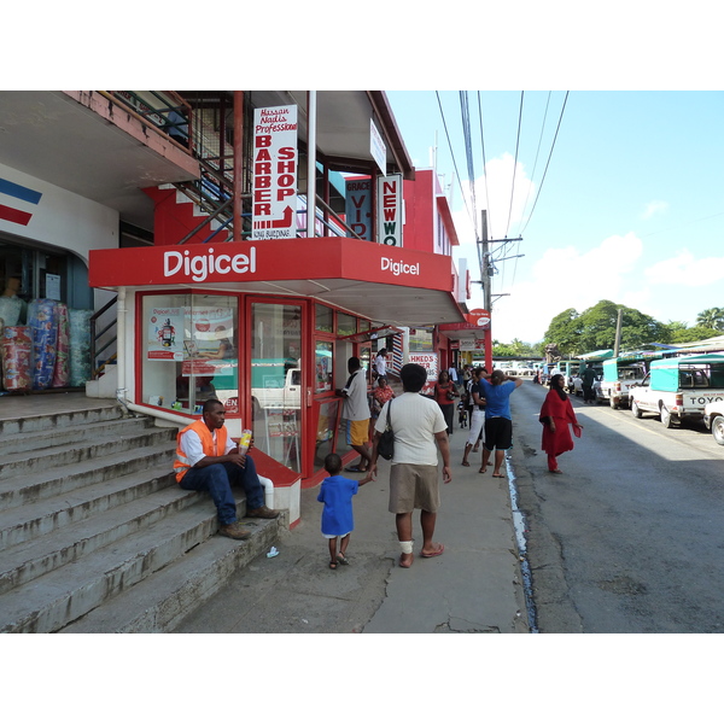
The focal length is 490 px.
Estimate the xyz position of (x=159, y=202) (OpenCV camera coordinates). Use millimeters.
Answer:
(-3284, -2598, 7906)

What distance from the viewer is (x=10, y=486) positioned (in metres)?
3.82

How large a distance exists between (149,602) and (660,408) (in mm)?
14661

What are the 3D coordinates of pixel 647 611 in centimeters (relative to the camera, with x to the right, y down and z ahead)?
(207, 181, 353)

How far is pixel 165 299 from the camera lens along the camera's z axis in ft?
21.0

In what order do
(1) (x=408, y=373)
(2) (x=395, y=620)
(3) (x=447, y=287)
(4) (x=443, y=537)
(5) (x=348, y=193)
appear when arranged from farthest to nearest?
1. (5) (x=348, y=193)
2. (3) (x=447, y=287)
3. (4) (x=443, y=537)
4. (1) (x=408, y=373)
5. (2) (x=395, y=620)

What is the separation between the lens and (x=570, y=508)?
20.3 feet

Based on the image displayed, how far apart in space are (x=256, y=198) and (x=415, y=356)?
32.8ft

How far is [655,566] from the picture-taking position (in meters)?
4.32

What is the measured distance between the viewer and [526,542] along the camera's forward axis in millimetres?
5117

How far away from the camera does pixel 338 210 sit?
43.4 feet

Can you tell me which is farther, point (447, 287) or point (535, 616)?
point (447, 287)

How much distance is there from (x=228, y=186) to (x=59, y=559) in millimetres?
6748

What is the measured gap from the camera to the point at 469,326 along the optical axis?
59.0ft

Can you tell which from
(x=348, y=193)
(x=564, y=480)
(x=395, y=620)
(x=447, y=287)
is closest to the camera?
(x=395, y=620)

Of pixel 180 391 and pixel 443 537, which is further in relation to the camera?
pixel 180 391

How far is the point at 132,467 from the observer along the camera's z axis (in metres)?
4.94

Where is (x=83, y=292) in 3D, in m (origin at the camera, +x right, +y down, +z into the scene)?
(-4.89, -1.22, 8.55)

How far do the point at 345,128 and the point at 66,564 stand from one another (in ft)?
25.4

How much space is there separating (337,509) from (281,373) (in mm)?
2894

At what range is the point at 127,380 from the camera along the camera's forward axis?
20.8 feet

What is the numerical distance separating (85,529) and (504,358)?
63205 mm

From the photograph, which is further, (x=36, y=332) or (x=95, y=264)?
(x=36, y=332)
